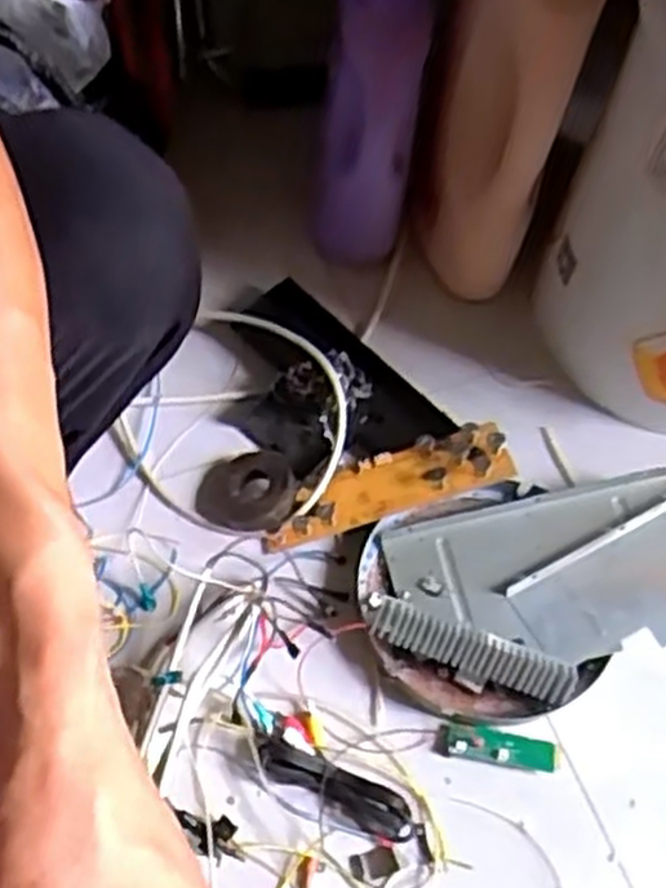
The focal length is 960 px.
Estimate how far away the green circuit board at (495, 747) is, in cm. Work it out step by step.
Opposite edges: (435, 735), (557, 758)
Real size ≈ 9.4 cm
Apparent size = √((557 - 435)² + (758 - 735)²) = 124 px
Distance from the camera = focal length × real size / apparent size = 960 × 9.4 / 124 = 72.8 cm
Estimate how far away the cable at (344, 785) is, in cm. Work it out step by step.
Opposite edges: (254, 741), (417, 833)
Real size ≈ 13.9 cm
Apparent size = √((417 - 254)² + (833 - 741)²) = 187 px
Distance from the camera = focal length × real size / apparent size = 960 × 13.9 / 187 = 71.4 cm
